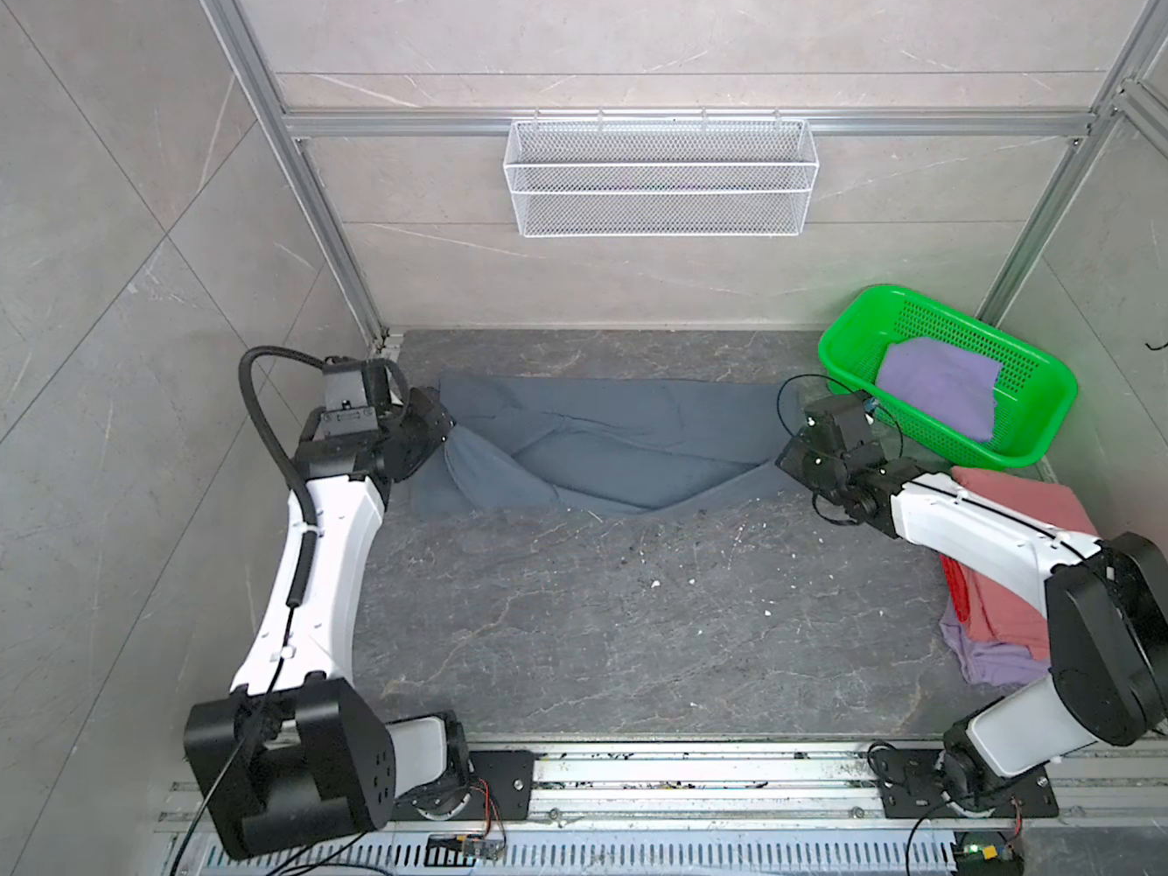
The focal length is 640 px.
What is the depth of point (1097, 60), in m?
0.881
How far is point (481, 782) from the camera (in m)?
0.747
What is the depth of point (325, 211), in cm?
103.5
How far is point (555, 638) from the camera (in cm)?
86.4
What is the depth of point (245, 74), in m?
0.856
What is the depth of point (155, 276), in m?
0.720
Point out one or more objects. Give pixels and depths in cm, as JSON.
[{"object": "purple t shirt in basket", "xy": [952, 389], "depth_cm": 110.7}, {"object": "white wire mesh shelf", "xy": [556, 188], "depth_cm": 95.2}]
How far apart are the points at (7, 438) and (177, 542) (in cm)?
24.9
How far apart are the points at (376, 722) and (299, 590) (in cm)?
10.8
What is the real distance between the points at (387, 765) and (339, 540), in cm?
16.5
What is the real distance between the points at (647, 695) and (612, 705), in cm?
4.6
